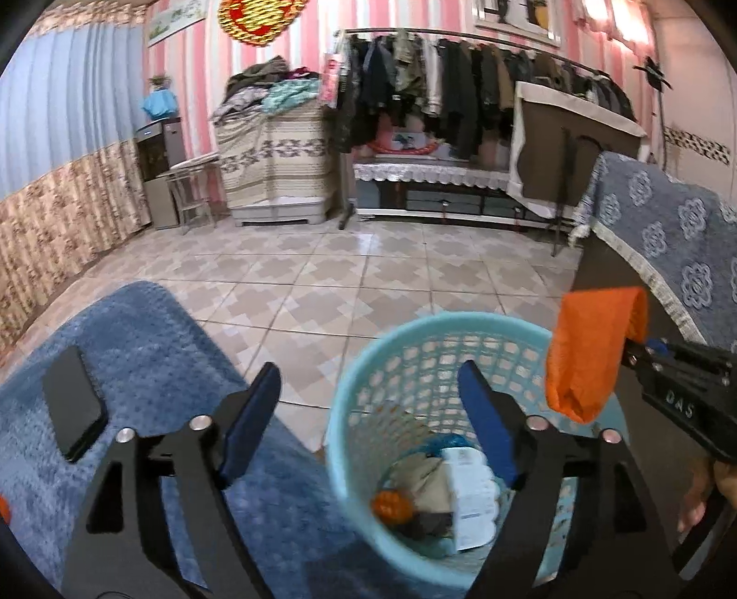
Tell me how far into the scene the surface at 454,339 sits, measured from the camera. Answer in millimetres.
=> I'd say 287 millimetres.
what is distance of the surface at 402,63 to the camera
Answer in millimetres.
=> The camera is 1138 millimetres from the surface at 402,63.
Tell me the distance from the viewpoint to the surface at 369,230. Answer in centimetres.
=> The camera is 179.5 centimetres from the surface at 369,230.
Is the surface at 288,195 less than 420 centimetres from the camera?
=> yep
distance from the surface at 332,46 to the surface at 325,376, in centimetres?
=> Straight line: 184.7 centimetres.
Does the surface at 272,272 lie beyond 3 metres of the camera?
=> nope
